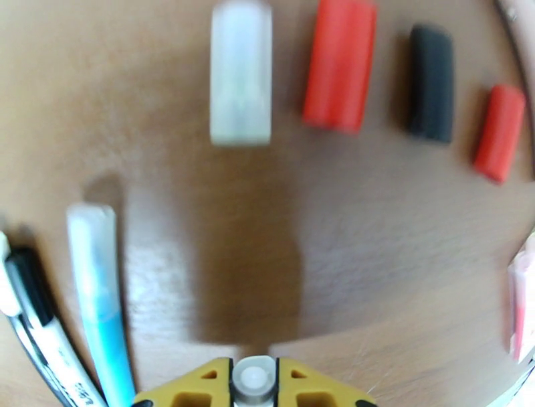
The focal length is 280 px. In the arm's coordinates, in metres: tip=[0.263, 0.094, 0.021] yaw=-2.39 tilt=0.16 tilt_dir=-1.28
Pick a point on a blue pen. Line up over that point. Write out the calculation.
Blue pen: pixel (91, 222)
Where the gripper would land: (263, 339)
Gap right in the image ≈ -0.051 m
Gap up in the image ≈ 0.053 m
Image right, in the arm's axes = (cos(yaw), sin(yaw)) = (cos(-2.39), sin(-2.39)) = (-0.731, -0.683)
Image up, in the arm's axes = (-sin(yaw), cos(yaw)) = (0.683, -0.731)
Move = gap right × image right + gap up × image up = -0.051 × (-0.731, -0.683) + 0.053 × (0.683, -0.731) = (0.073, -0.004) m
Goal = tip + move = (0.263, 0.094) + (0.073, -0.004) = (0.336, 0.090) m
Distance to move = √(0.073² + (-0.004)²) = 0.073 m
Lined up to begin with (within 0.02 m)? 0.073 ≥ 0.02, so no
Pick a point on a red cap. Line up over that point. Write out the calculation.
Red cap: pixel (344, 37)
Where the gripper would land: (263, 339)
Gap right in the image ≈ 0.020 m
Gap up in the image ≈ 0.102 m
Image right, in the arm's axes = (cos(yaw), sin(yaw)) = (cos(-2.39), sin(-2.39)) = (-0.731, -0.683)
Image up, in the arm's axes = (-sin(yaw), cos(yaw)) = (0.683, -0.731)
Move = gap right × image right + gap up × image up = 0.020 × (-0.731, -0.683) + 0.102 × (0.683, -0.731) = (0.055, -0.088) m
Goal = tip + move = (0.263, 0.094) + (0.055, -0.088) = (0.318, 0.006) m
Distance to move = √(0.055² + (-0.088)²) = 0.104 m
Lined up to begin with (within 0.02 m)? 0.104 ≥ 0.02, so no
